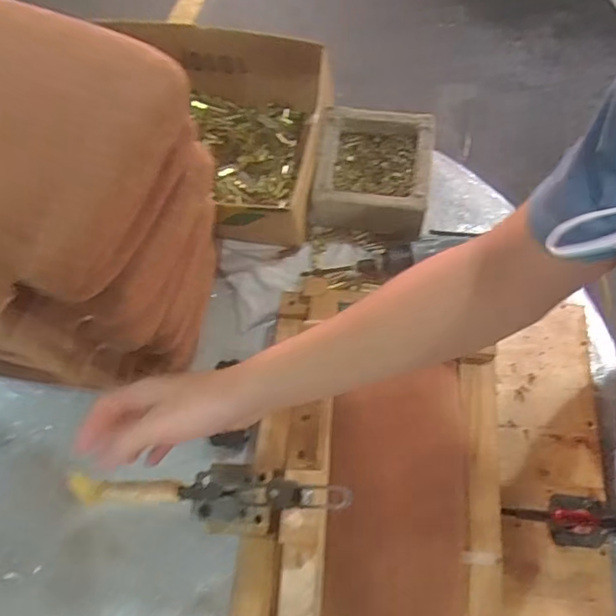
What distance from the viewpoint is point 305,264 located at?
2.537ft

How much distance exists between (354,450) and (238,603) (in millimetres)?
200

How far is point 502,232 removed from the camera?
1.344 ft

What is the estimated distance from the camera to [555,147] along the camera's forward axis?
164.7cm

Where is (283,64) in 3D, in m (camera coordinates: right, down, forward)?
(-0.035, -0.378, 0.828)

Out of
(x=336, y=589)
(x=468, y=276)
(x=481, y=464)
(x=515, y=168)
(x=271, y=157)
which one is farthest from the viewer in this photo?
(x=515, y=168)

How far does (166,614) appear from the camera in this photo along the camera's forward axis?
2.062 ft

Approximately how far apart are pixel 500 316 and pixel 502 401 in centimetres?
27.6

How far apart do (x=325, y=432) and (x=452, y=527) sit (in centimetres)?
18.8

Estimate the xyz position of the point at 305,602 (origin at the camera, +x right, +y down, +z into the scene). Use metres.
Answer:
(-0.001, 0.283, 0.509)

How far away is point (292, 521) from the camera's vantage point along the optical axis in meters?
0.521

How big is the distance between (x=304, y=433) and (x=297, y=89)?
0.584 meters

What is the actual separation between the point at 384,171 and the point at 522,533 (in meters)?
0.527

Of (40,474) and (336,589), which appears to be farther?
(40,474)

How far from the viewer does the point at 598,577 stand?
0.578 m

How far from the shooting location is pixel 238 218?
0.710 meters

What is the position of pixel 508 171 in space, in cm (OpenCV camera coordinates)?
(65.7, -44.5, 167.3)

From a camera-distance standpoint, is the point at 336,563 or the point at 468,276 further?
the point at 336,563

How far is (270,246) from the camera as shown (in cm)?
79.3

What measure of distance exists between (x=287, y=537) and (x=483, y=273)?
12.57 inches

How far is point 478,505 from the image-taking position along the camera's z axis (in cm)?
59.2

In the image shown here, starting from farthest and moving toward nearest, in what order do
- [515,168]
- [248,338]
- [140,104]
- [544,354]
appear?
[515,168], [248,338], [544,354], [140,104]

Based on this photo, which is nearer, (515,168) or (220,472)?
(220,472)
